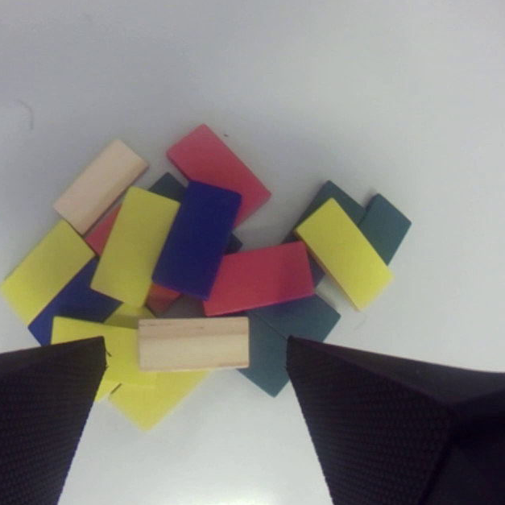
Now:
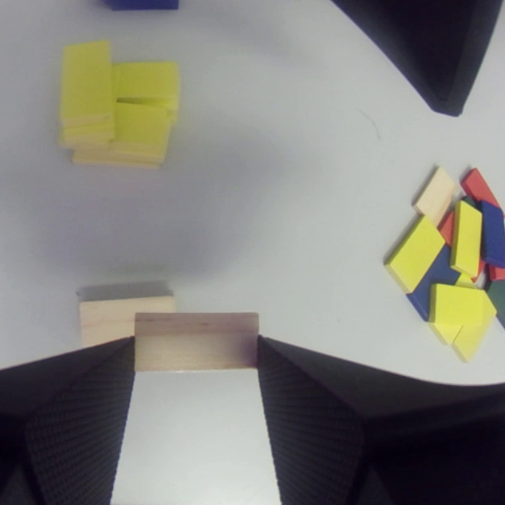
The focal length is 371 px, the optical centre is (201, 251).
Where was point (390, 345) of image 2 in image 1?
hidden
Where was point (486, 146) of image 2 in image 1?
[259, 85]
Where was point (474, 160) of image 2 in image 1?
[217, 112]
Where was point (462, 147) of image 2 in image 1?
[192, 98]
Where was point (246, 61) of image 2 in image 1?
out of view
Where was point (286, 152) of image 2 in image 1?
out of view
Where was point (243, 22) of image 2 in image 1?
out of view
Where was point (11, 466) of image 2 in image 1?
on the gripper
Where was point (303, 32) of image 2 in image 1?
out of view
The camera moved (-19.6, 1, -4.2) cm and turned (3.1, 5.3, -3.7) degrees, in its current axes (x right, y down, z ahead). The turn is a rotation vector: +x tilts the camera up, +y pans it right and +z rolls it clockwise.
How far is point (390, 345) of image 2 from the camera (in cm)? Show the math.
Match in image 1: hidden, so can't triangulate
Depth ≈ 16.9 cm
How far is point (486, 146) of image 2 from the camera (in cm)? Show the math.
Match in image 1: (259, 85)
Lens distortion: too large to triangulate
Depth ≈ 20.7 cm
